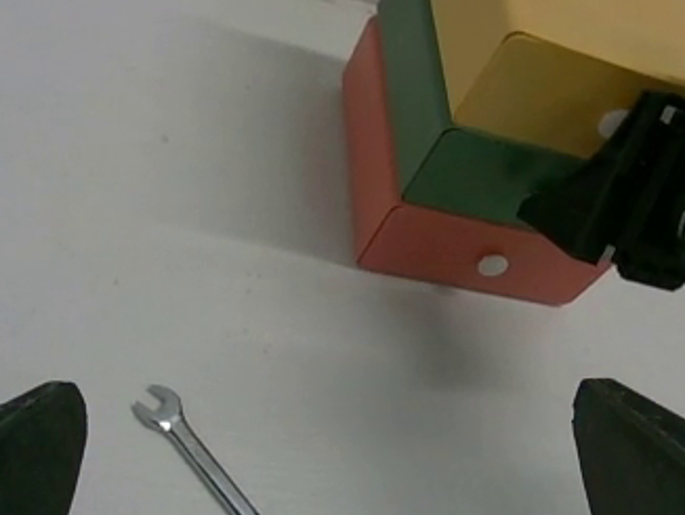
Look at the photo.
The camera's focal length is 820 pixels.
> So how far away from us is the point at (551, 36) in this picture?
43.8 centimeters
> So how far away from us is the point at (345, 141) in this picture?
66.2 centimeters
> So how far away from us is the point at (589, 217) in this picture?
45.9 centimeters
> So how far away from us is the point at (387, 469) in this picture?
49.4 centimeters
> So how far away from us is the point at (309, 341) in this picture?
53.0 centimeters
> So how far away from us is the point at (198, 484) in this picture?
44.4 centimeters
